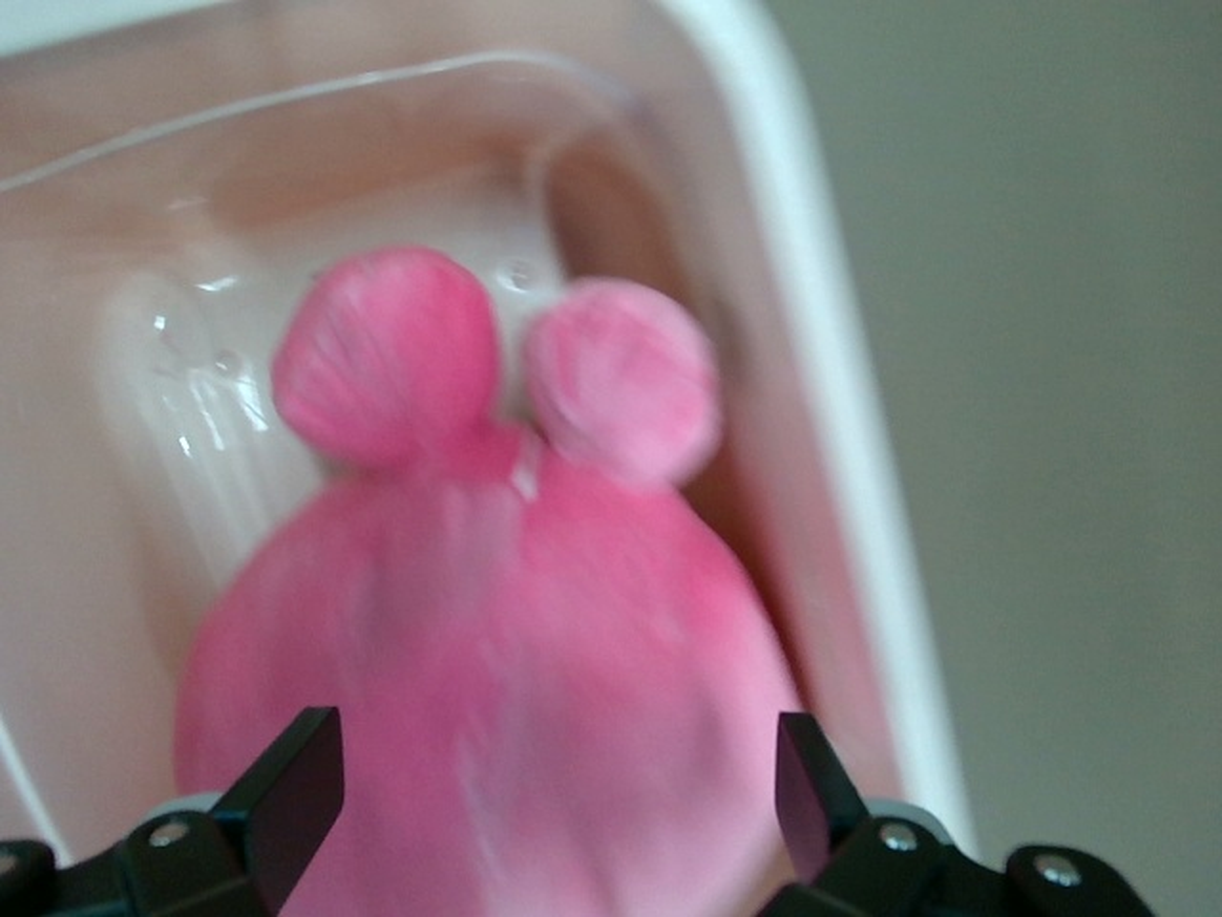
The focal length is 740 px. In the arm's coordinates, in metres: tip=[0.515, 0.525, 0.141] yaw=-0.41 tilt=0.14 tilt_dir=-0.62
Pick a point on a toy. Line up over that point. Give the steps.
Toy: at (545, 654)
Going straight down, the gripper lands at: (559, 687)
Offset right in the image ≈ -0.003 m
Offset up in the image ≈ 0.006 m
Image right, in the arm's axes = (cos(yaw), sin(yaw)) = (cos(-0.41), sin(-0.41)) = (0.917, -0.399)
Image up, in the arm's axes = (-sin(yaw), cos(yaw)) = (0.399, 0.917)
Move = offset right * image right + offset up * image up = -0.003 * (0.917, -0.399) + 0.006 * (0.399, 0.917) = (0.000, 0.007) m
Goal = tip + move = (0.515, 0.525) + (0.000, 0.007) = (0.515, 0.532) m
Distance to move = sqrt(0.000^2 + 0.007^2) = 0.007 m
Lined up before moving (within 0.02 m)? 0.007 < 0.02, so yes
